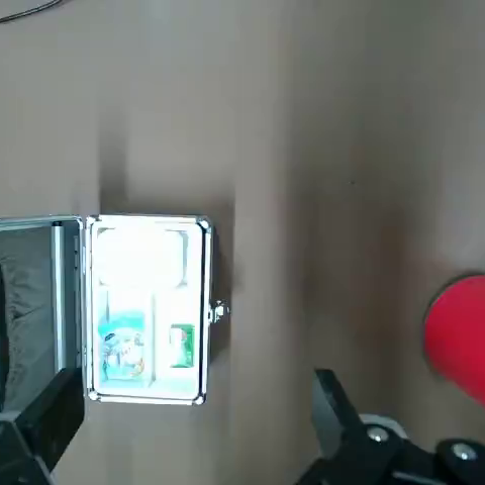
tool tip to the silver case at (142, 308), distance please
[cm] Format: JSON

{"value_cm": 39.9}

